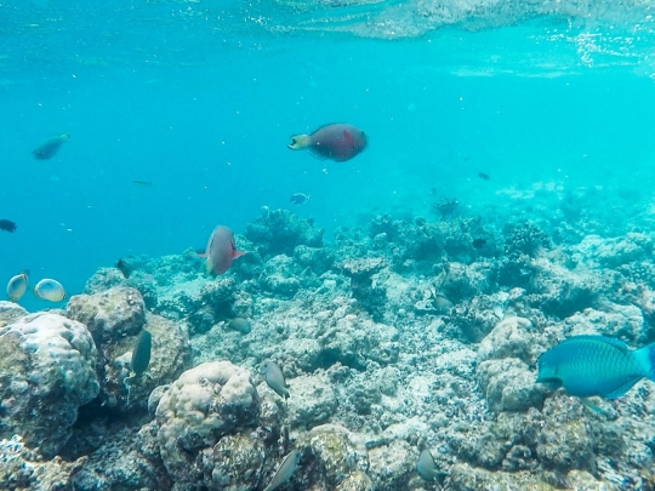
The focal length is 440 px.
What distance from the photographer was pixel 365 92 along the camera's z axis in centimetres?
7234

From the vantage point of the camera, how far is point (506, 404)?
5054 mm

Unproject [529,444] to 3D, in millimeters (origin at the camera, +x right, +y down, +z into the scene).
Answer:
(1973, 1950, 4392)

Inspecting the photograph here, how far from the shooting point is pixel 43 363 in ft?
13.4

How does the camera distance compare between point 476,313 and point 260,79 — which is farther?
point 260,79

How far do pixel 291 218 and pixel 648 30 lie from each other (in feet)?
84.2

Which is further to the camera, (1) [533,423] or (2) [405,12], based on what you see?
(2) [405,12]

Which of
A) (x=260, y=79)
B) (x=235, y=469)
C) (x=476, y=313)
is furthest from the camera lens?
(x=260, y=79)

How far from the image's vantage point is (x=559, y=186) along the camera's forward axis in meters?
36.0

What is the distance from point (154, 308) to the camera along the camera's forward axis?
37.5ft

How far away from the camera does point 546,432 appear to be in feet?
13.9

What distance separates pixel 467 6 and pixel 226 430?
2483 cm

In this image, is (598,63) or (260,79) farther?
(260,79)

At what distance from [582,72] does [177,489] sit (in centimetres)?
5278

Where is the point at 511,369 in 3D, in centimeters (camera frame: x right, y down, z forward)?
(223, 151, 545)

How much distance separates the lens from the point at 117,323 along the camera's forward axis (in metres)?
5.75

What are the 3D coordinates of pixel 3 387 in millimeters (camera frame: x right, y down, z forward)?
(-3029, 1325, 4000)

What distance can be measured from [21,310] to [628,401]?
351 inches

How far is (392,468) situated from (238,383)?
197 centimetres

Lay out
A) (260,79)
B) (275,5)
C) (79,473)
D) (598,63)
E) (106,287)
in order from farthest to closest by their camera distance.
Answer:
1. (260,79)
2. (598,63)
3. (275,5)
4. (106,287)
5. (79,473)

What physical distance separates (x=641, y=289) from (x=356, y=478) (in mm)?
8411

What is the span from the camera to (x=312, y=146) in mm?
4126

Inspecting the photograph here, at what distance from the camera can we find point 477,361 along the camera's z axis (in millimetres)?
7009
